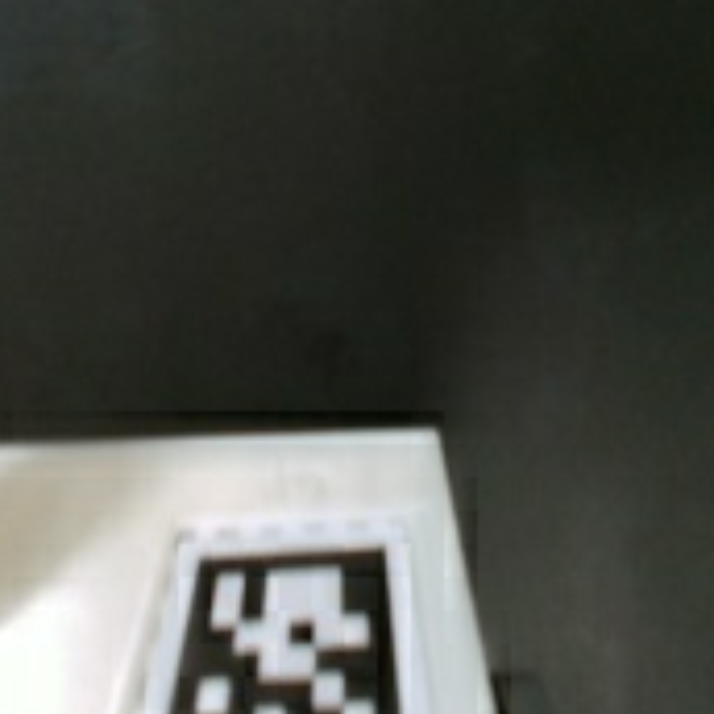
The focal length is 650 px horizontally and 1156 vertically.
The point at [80, 6] lies at roughly 95 millimetres from the camera.
The point at [633, 653] lies at roughly 116 millimetres from the camera.
The point at [537, 346] lies at roughly 106 millimetres from the camera.
The point at [520, 371] lies at roughly 107 millimetres from the camera.
The point at [467, 338] lies at roughly 105 millimetres from the camera.
